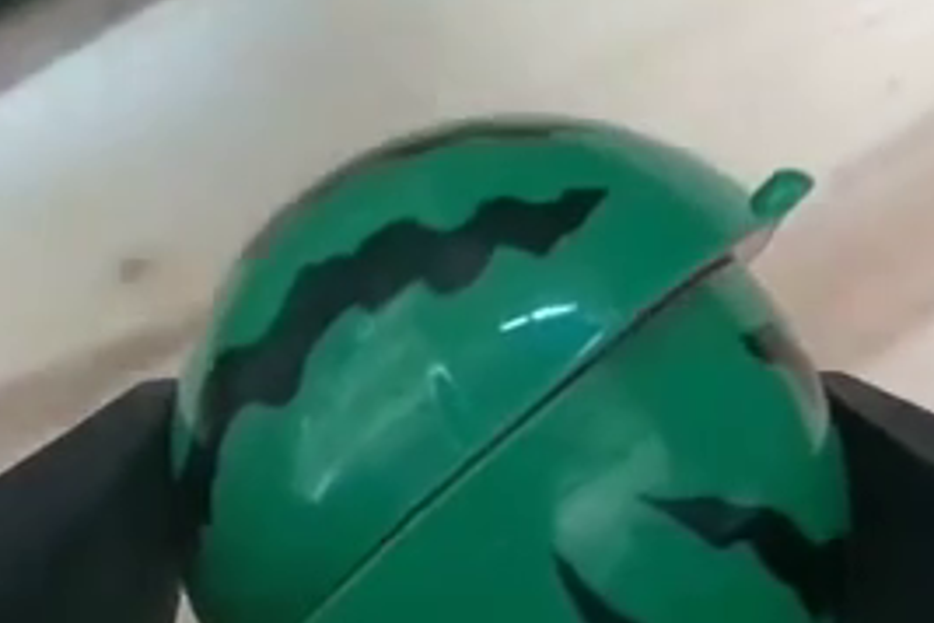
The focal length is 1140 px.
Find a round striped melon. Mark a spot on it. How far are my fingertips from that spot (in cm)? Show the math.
Where the fingertips would meet: at (491, 418), depth ≈ 10.9 cm
Round striped melon: at (512, 477), depth ≈ 8.1 cm
Forward = object depth − fingertip depth = 8.1 − 10.9 = -2.8 cm
Right of the fingertips ≈ -0.1 cm
Down from the fingertips ≈ -0.1 cm
Straight-line distance = √(forward² + right² + down²) = √((-2.8)² + (-0.1)² + (-0.1)²) = 2.8 cm
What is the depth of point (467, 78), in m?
0.15
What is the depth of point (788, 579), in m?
0.08
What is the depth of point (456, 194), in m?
0.09
